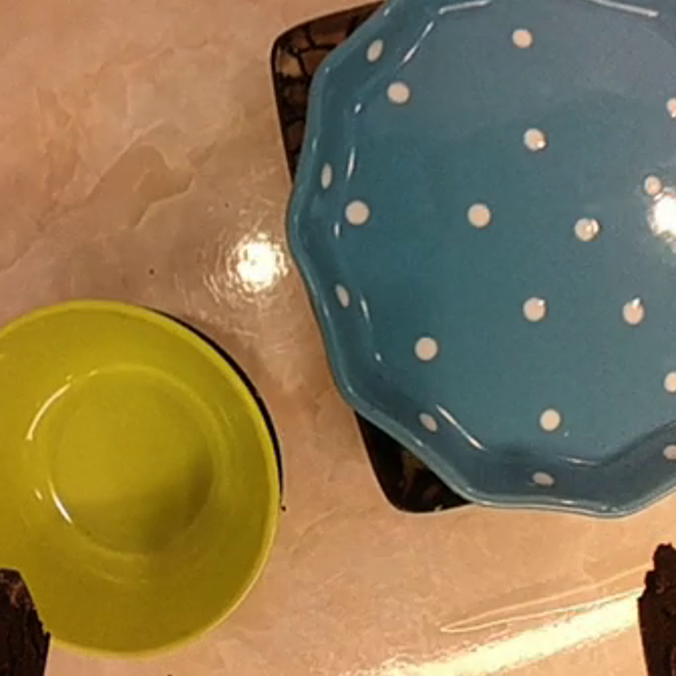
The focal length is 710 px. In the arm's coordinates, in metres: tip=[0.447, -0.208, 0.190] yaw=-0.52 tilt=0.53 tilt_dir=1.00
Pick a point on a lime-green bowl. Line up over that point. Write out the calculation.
Lime-green bowl: pixel (109, 453)
Going straight down, the gripper lands at: (318, 422)
Error right in the image ≈ -0.076 m
Error up in the image ≈ -0.007 m
Image right, in the arm's axes = (cos(yaw), sin(yaw)) = (cos(-0.52), sin(-0.52)) = (0.868, -0.497)
Image up, in the arm's axes = (-sin(yaw), cos(yaw)) = (0.497, 0.868)
Move = error right × image right + error up × image up = -0.076 × (0.868, -0.497) + (-0.007) × (0.497, 0.868) = (-0.069, 0.032) m
Target = tip + move = (0.447, -0.208) + (-0.069, 0.032) = (0.378, -0.176) m
Length of the move = √((-0.069)² + 0.032²) = 0.076 m
Lined up before the move (within 0.02 m)? 0.076 ≥ 0.02, so no
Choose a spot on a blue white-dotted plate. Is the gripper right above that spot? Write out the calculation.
Blue white-dotted plate: pixel (556, 206)
Going straight down, the gripper lands at: (318, 422)
Error right in the image ≈ 0.080 m
Error up in the image ≈ 0.077 m
Image right, in the arm's axes = (cos(yaw), sin(yaw)) = (cos(-0.52), sin(-0.52)) = (0.868, -0.497)
Image up, in the arm's axes = (-sin(yaw), cos(yaw)) = (0.497, 0.868)
Move = error right × image right + error up × image up = 0.080 × (0.868, -0.497) + 0.077 × (0.497, 0.868) = (0.108, 0.027) m
Target = tip + move = (0.447, -0.208) + (0.108, 0.027) = (0.555, -0.181) m
Length of the move = √(0.108² + 0.027²) = 0.111 m
Lined up (within 0.02 m)? 0.111 ≥ 0.02, so no
